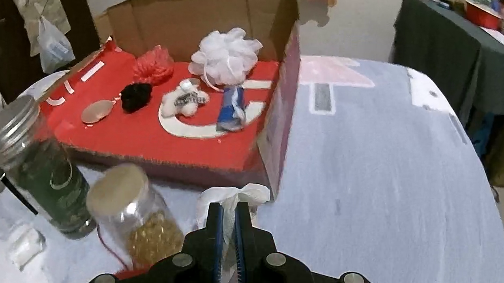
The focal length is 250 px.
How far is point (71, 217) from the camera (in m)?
0.178
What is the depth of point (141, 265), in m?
0.157
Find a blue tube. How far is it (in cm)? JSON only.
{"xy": [232, 109], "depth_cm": 25.9}
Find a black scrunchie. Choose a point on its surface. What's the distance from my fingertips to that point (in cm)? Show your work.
Where the fingertips would meet: at (228, 215), depth ≈ 12.9 cm
Black scrunchie: at (136, 97), depth ≈ 31.1 cm
Forward = object depth - fingertip depth = 31.1 - 12.9 = 18.2 cm
Right of the fingertips ≈ -11.9 cm
Down from the fingertips ≈ -10.1 cm
Straight-line distance = sqrt(forward^2 + right^2 + down^2) = sqrt(18.2^2 + (-11.9)^2 + (-10.1)^2) = 24.0 cm
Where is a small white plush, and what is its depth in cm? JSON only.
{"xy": [184, 101], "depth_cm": 29.5}
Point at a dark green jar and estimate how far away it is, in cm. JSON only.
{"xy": [42, 168], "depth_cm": 14.8}
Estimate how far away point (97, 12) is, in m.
1.339
